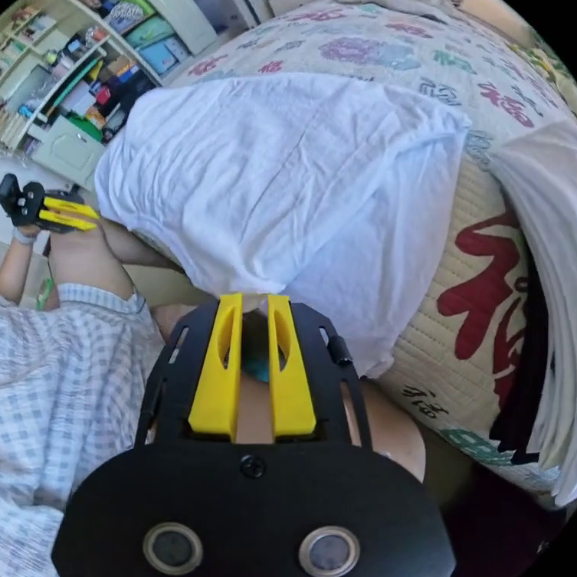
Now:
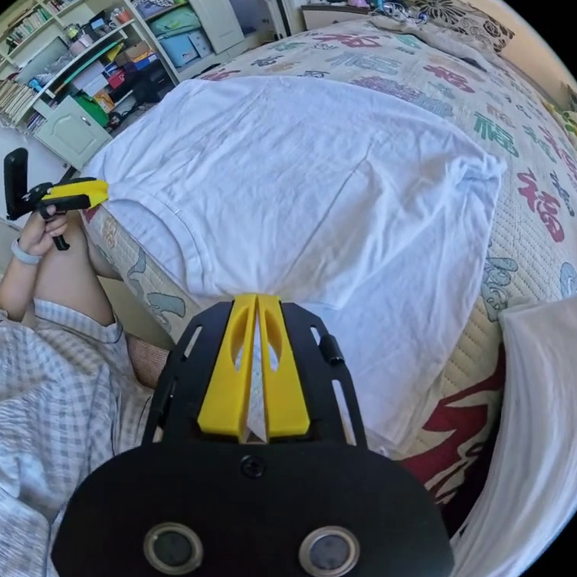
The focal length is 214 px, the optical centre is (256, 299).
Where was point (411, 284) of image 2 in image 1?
[405, 159]
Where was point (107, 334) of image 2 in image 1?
[129, 306]
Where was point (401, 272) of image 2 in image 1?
[393, 152]
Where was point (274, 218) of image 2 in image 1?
[277, 138]
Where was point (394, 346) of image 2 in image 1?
[405, 204]
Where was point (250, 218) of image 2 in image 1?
[256, 142]
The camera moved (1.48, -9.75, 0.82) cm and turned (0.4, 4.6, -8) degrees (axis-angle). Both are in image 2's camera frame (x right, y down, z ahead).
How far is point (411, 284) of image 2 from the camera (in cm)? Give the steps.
Same point in image 1: (405, 159)
Lens distortion: too large to triangulate
Estimated depth ≈ 15.1 cm
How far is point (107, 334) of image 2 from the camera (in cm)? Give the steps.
Same point in image 1: (129, 306)
Lens distortion: too large to triangulate
Estimated depth ≈ 36.2 cm
